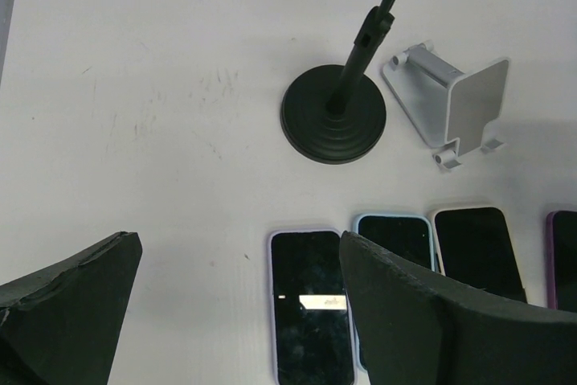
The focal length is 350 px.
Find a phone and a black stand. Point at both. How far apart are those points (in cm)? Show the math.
Phone: pixel (473, 245), depth ≈ 33.8 cm
Black stand: pixel (334, 104), depth ≈ 35.4 cm
Offset across the image ≈ 19.4 cm
Depth offset = 35.4 - 33.8 = 1.6 cm
Straight-line distance = √(offset across the image² + depth offset²) = √(19.4² + 1.6²) = 19.5 cm
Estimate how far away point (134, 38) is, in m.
0.429
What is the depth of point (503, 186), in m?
0.360
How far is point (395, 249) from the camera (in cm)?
34.1
